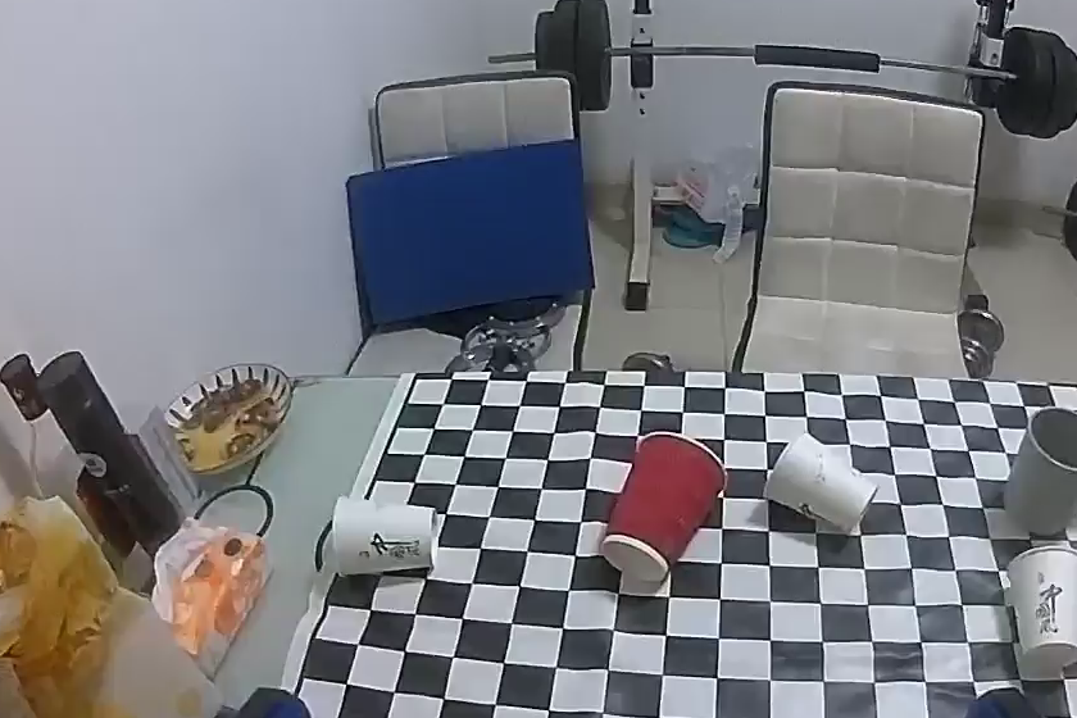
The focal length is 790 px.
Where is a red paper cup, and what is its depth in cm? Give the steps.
Pixel: (663, 510)
Opposite edges: (628, 593), (691, 440)
Apparent span = sqrt((691 - 628)**2 + (593 - 440)**2) = 165 px
Real span ~ 14.5 cm
Distance from the camera = focal length * real span / apparent span = 790 * 14.5 / 165 = 69.4 cm
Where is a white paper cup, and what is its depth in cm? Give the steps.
Pixel: (819, 481)
Opposite edges: (778, 457), (865, 512)
Apparent span = sqrt((865 - 778)**2 + (512 - 457)**2) = 103 px
Real span ~ 9.3 cm
Distance from the camera = focal length * real span / apparent span = 790 * 9.3 / 103 = 71.3 cm
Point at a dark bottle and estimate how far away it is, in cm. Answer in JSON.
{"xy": [99, 440], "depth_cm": 57.1}
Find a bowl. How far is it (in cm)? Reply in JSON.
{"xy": [230, 414], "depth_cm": 84.5}
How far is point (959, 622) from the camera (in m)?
0.65
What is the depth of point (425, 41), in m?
1.61
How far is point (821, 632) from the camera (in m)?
0.65
